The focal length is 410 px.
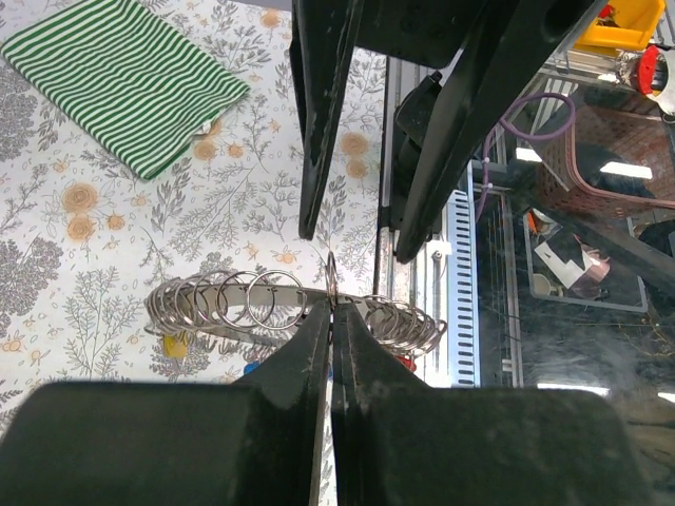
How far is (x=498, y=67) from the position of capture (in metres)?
0.103

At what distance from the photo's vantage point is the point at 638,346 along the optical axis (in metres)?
0.529

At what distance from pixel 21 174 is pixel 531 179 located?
678mm

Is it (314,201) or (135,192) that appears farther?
(135,192)

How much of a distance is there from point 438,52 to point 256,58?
21.10 inches

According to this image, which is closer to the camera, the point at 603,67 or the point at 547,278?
the point at 547,278

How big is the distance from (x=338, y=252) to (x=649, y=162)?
0.545 meters

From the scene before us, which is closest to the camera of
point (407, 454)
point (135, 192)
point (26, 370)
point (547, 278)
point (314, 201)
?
point (407, 454)

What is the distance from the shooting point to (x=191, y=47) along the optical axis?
0.576 m

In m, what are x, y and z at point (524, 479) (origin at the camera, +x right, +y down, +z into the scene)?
(0.013, 0.016, 0.029)

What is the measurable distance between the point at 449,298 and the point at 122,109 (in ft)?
1.605

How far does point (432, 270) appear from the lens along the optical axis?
1.720ft

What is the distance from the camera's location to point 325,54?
0.348ft

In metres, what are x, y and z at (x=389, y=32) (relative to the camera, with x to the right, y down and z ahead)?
(0.018, -0.081, 0.146)

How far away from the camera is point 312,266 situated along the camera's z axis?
1.652 feet

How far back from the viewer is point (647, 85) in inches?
27.65

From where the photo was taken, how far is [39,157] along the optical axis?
50.2cm

